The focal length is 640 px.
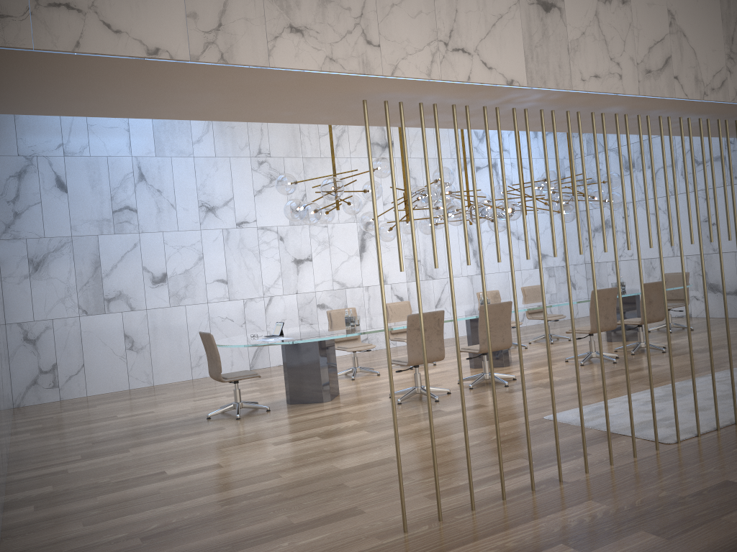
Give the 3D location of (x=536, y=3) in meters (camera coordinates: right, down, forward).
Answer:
(1.02, -1.66, 3.88)

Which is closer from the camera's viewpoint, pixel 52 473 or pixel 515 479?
pixel 515 479

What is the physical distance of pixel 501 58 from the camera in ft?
12.2

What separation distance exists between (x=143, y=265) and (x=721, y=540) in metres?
9.15

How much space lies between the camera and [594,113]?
446cm

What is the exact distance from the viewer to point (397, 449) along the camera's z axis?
3.59 meters

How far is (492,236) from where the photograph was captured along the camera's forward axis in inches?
545

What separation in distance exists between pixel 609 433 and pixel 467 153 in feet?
32.7

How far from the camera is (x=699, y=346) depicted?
917cm

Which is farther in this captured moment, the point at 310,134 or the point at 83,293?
the point at 310,134

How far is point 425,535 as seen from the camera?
3.53 m

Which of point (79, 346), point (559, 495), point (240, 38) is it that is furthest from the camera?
point (79, 346)

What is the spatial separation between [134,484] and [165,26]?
3.65 meters

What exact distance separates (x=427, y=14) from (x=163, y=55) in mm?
1477

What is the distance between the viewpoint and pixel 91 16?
2673 mm

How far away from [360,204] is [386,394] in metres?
2.64

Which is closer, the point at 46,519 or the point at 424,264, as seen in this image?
the point at 46,519

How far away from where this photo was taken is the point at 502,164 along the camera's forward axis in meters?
4.05

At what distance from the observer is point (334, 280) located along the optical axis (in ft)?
39.4

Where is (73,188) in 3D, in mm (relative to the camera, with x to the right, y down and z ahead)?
(-4589, -1362, 9938)

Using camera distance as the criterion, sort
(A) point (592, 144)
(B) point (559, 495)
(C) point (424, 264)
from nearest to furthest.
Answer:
(B) point (559, 495) → (C) point (424, 264) → (A) point (592, 144)

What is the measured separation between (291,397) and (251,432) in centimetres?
129

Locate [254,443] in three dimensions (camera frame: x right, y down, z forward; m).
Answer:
(-1.06, 1.57, 5.94)
